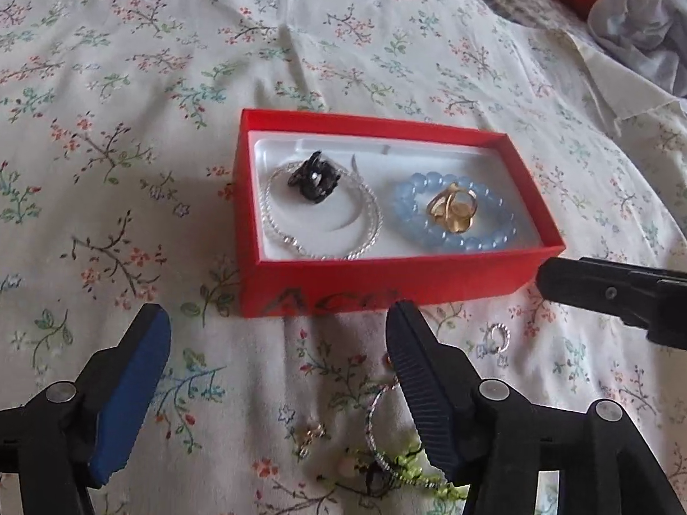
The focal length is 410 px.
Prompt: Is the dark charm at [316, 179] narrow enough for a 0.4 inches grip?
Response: No.

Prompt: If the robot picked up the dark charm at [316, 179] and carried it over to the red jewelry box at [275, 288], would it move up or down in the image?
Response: Down.

